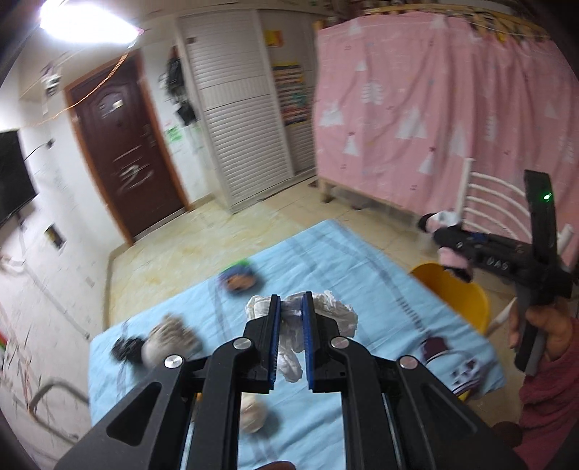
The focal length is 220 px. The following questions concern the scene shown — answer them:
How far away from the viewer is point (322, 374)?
0.215ft

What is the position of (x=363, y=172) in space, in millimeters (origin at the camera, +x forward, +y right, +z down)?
(1433, 505, -520)

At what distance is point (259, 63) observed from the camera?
1488mm

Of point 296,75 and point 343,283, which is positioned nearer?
point 343,283

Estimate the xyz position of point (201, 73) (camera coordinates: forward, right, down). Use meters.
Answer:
(1.279, -0.719, -1.403)

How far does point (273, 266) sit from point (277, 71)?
2.155 metres

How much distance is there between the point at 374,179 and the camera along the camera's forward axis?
1.385m

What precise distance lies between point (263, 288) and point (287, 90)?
219.5 cm

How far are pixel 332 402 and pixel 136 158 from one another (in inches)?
100.91

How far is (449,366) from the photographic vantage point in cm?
19.0

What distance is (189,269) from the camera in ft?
5.231

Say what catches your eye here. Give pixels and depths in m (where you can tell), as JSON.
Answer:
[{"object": "light blue cloth", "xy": [362, 274], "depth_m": 0.333}, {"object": "crumpled white tissue", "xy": [334, 313]}, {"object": "paper ball", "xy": [253, 415], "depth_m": 0.176}, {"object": "yellow bin", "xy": [456, 296], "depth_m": 0.429}, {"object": "pink curtain", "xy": [434, 109], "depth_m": 0.857}]

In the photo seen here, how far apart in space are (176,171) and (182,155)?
0.603 ft

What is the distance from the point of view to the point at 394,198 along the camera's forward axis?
131.0 cm

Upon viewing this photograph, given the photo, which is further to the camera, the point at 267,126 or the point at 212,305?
the point at 267,126

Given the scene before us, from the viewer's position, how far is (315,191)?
2152mm

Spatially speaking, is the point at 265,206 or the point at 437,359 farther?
the point at 265,206

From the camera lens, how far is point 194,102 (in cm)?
139.3
